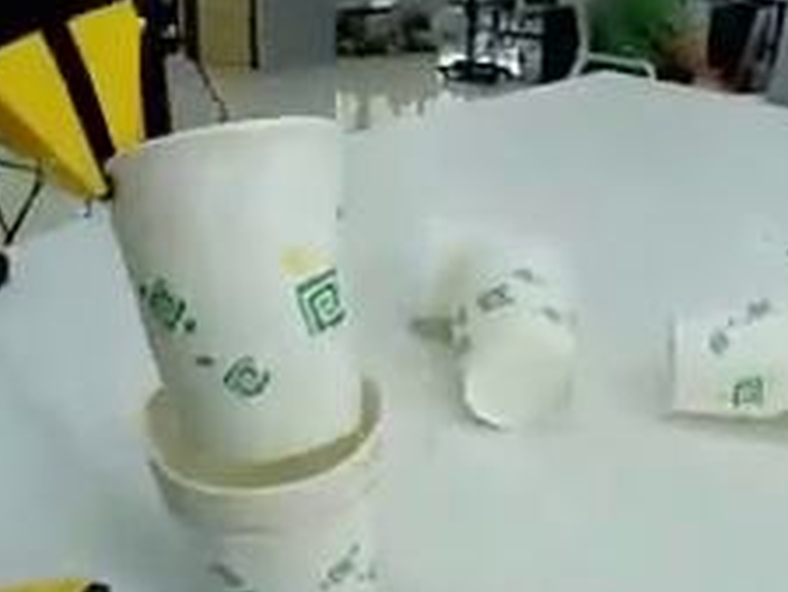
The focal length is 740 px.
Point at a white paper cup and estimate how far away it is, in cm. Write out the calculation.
Position in the image: (758, 359)
Edge pixels: (754, 299), (754, 418)
Apparent size = 418 - 299 = 119 px
True size ≈ 5.9 cm
Depth = focal length * true size / apparent size = 740 * 5.9 / 119 = 36.7 cm
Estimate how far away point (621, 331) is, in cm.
45.3
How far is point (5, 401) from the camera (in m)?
0.34
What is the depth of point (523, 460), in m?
0.34
